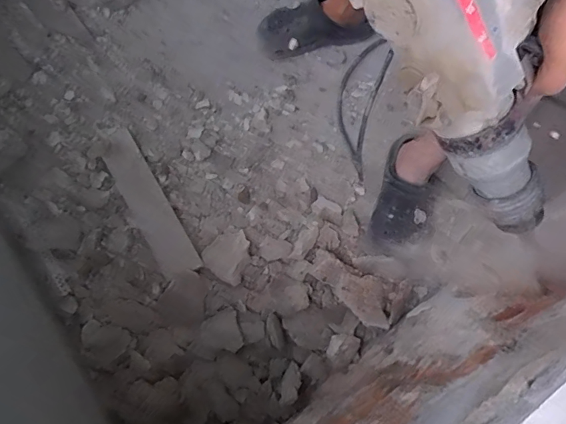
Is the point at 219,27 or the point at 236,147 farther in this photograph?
the point at 219,27

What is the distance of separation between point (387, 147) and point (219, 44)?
17.32 inches

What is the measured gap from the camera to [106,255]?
2.580ft

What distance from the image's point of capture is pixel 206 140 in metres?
0.89

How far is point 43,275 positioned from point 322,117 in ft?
2.03

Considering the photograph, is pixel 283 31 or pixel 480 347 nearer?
pixel 480 347

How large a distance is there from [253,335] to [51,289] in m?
0.36

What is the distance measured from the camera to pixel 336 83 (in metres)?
0.96

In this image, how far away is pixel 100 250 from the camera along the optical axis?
78.5 centimetres

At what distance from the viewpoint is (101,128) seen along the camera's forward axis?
86.6cm

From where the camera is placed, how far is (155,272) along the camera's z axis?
784 millimetres

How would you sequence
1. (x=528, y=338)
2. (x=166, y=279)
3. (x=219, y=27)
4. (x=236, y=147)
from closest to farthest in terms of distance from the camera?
(x=528, y=338), (x=166, y=279), (x=236, y=147), (x=219, y=27)

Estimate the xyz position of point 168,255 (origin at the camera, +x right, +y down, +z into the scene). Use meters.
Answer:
(-0.211, 0.079, 0.795)

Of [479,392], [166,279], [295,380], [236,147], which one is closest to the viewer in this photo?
[479,392]

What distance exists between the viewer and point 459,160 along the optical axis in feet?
1.24

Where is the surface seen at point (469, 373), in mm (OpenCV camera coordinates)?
(170, 148, 411)

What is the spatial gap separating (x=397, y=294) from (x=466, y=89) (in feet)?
1.78

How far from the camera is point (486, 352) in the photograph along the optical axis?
433 mm

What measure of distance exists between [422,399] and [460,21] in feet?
1.06

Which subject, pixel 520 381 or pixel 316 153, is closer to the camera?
pixel 520 381

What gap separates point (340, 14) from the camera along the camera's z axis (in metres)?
0.89

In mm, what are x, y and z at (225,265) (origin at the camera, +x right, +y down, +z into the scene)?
(-104, 96, 785)

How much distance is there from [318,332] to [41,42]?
2.740ft
